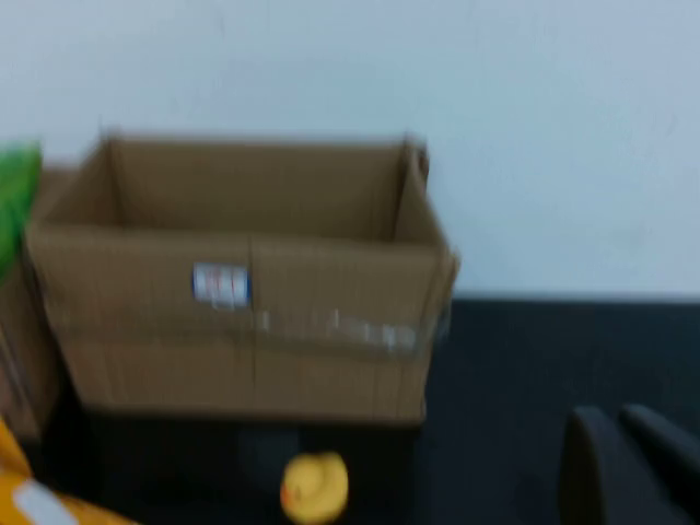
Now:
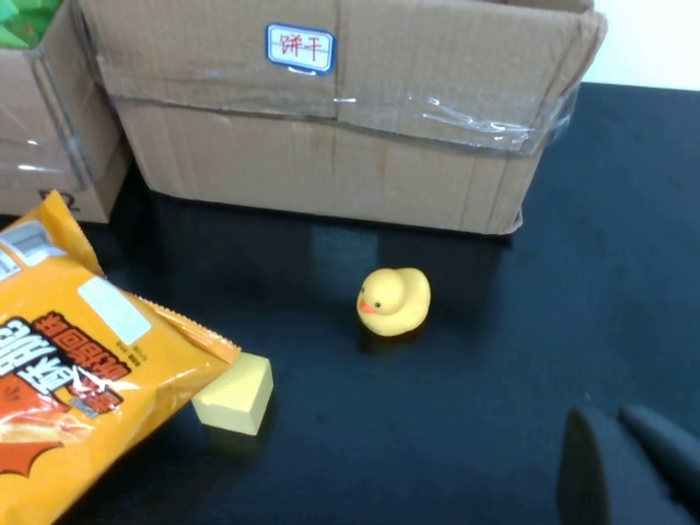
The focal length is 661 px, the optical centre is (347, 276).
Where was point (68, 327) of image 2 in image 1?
out of view
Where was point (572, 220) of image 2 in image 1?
[468, 408]
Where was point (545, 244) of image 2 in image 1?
[446, 432]
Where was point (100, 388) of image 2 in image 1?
out of view
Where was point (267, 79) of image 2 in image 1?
[193, 311]
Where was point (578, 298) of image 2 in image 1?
[478, 481]
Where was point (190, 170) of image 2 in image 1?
[124, 387]
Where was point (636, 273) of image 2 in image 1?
[526, 455]
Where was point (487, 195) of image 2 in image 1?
[390, 393]
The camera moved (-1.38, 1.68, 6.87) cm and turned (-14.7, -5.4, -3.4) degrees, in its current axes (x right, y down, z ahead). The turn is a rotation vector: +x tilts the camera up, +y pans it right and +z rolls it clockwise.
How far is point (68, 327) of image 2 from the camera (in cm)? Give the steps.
In image 1: out of view, so can't triangulate
Depth ≈ 32.7 cm
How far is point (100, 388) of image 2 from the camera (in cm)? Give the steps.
In image 1: out of view, so can't triangulate
Depth ≈ 32.4 cm
